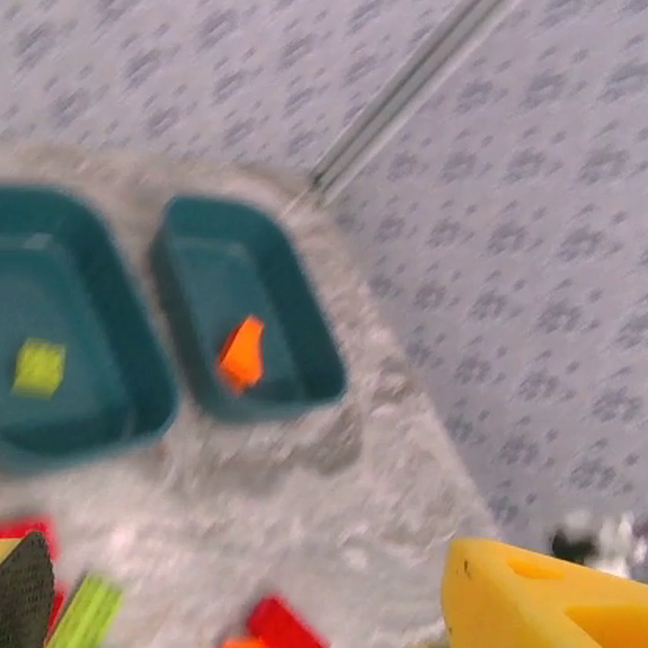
In this picture, the red lego located at x=273, y=622 is positioned, with respect to the lime green lego located at x=40, y=360, to the right.
Along the image's vertical axis, the lime green lego located at x=40, y=360 is displaced from the red lego located at x=273, y=622 in this direction: up.
